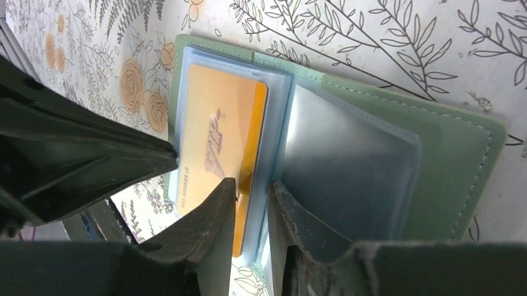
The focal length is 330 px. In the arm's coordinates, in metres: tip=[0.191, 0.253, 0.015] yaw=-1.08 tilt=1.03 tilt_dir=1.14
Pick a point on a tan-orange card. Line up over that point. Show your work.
Tan-orange card: pixel (221, 126)
Spot straight below the gripper: (253, 185)
Gap right in the image: about -0.019 m
Gap up in the image: about 0.026 m
Image right, in the arm's axes = (cos(yaw), sin(yaw)) = (cos(-1.08), sin(-1.08)) = (0.471, -0.882)
Image up, in the arm's axes = (-sin(yaw), cos(yaw)) = (0.882, 0.471)
Move = gap right * image right + gap up * image up = -0.019 * (0.471, -0.882) + 0.026 * (0.882, 0.471) = (0.014, 0.029) m
Target = tip + move = (0.191, 0.253) + (0.014, 0.029) = (0.205, 0.282) m
Distance to move = sqrt(0.014^2 + 0.029^2) = 0.032 m
Lined up before the move (within 0.02 m)? 0.032 >= 0.02, so no
